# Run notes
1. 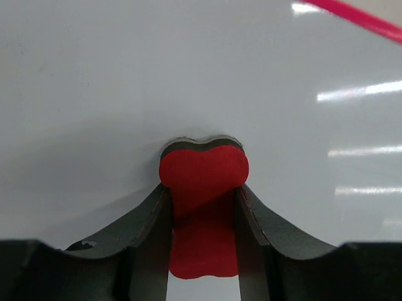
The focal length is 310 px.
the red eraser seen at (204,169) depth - 12.8 cm.
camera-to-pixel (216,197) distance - 13.3 cm.
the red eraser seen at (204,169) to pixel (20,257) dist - 9.6 cm.
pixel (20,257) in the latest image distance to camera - 3.5 cm.
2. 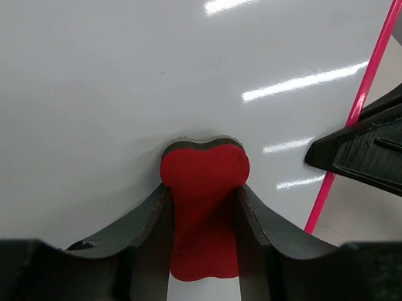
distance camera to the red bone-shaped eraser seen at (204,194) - 13.6 cm.
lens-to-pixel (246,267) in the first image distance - 10.1 cm.
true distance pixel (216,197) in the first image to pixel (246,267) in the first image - 3.7 cm.
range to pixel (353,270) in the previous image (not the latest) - 3.6 cm.
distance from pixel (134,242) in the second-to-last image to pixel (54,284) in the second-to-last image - 3.6 cm.
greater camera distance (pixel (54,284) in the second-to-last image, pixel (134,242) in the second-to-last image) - Pixel (134,242) in the second-to-last image.
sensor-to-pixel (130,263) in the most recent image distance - 6.6 cm.
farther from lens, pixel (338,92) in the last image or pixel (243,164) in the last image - Pixel (338,92) in the last image.
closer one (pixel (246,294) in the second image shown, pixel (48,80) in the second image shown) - Pixel (246,294) in the second image shown.
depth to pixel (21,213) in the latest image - 13.7 cm.
